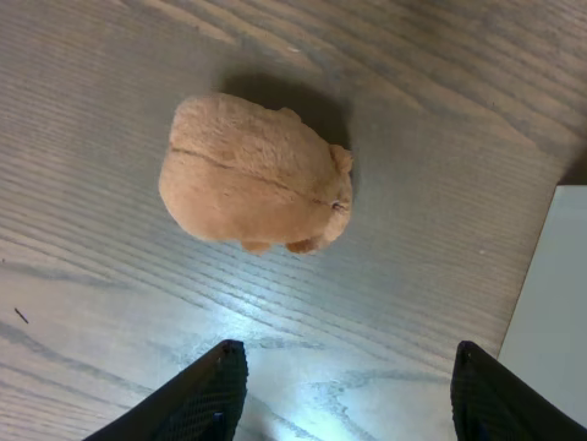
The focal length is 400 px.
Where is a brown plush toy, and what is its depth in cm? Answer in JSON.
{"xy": [254, 185], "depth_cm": 18.7}
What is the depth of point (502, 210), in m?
0.288
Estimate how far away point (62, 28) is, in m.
0.258
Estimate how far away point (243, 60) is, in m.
0.266
